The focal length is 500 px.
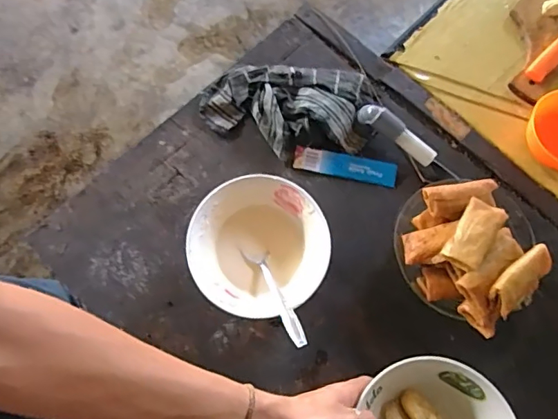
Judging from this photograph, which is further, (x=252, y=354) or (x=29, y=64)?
(x=29, y=64)

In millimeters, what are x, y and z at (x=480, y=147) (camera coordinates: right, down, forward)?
(281, -86, 685)

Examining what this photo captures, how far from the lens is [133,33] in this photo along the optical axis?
5.391 ft

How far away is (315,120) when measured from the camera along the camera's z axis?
2.077 feet

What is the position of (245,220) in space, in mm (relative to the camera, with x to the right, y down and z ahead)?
(-40, 13, 593)

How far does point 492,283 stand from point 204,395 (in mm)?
317

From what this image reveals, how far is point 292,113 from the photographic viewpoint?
2.094 ft

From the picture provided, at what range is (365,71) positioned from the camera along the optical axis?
0.702m

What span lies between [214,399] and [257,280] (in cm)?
20.2

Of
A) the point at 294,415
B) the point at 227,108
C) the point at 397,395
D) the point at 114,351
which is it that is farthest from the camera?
the point at 227,108

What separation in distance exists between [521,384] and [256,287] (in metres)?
0.327

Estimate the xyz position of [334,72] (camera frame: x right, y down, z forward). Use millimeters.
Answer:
(77, -190, 679)

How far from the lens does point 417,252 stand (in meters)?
0.563

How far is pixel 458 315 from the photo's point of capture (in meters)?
0.554

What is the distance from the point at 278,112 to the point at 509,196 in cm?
32.9

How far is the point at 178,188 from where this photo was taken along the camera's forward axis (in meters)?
0.637

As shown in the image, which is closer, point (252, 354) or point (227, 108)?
point (252, 354)

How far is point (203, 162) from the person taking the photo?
0.655 m

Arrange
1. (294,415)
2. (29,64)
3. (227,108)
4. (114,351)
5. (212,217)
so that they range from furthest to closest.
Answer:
(29,64) → (227,108) → (212,217) → (294,415) → (114,351)

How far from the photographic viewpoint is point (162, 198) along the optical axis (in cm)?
63.2

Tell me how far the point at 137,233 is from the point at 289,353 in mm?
235

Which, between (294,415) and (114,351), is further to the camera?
(294,415)

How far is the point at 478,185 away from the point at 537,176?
6.81 inches
